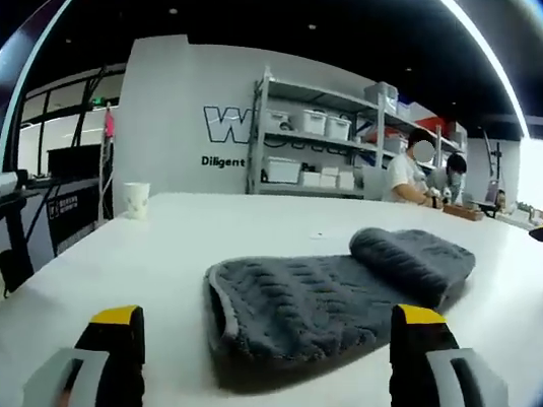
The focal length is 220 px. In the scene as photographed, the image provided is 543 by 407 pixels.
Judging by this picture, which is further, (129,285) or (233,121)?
(233,121)

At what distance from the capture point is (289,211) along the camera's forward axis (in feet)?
2.245

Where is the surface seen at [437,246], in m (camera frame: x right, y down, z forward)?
(0.269, 0.064, 0.265)

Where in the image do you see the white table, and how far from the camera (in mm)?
(170, 257), 285 mm

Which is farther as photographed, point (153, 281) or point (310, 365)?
point (153, 281)

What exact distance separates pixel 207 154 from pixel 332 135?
1.469 m

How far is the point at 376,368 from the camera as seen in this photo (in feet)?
0.370

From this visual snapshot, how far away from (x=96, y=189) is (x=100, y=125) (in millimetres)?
1250

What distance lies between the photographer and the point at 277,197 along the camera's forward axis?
0.978 metres

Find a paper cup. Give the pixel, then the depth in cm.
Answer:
(136, 199), 44.1 cm

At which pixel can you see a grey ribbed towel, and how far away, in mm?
(327,298), 188 mm

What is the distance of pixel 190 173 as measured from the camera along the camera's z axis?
2.450 m

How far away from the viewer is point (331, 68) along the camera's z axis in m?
2.710

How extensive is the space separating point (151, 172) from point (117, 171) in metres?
0.445

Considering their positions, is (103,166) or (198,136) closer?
(103,166)

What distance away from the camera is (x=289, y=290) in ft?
0.641

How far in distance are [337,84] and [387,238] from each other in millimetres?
3221

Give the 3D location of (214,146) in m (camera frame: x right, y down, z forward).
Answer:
(-0.685, -0.696, 2.492)

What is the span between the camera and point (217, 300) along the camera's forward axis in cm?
19.7

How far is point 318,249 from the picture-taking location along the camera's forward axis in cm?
37.0
